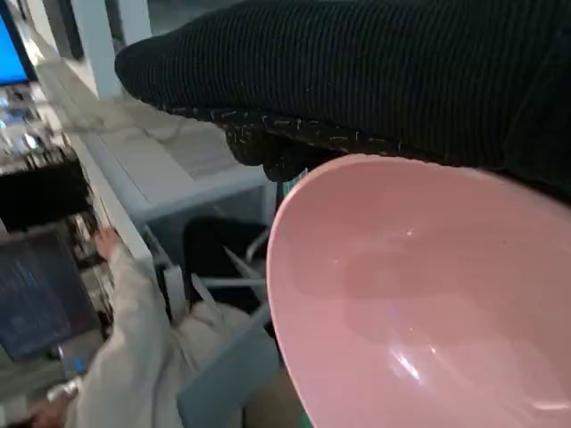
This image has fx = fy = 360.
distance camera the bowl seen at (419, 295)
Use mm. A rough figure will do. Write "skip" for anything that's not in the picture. Looks like 136 mm.
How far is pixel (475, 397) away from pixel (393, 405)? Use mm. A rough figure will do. 31 mm
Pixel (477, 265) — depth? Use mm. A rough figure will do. It's roughly 111 mm from the lens.
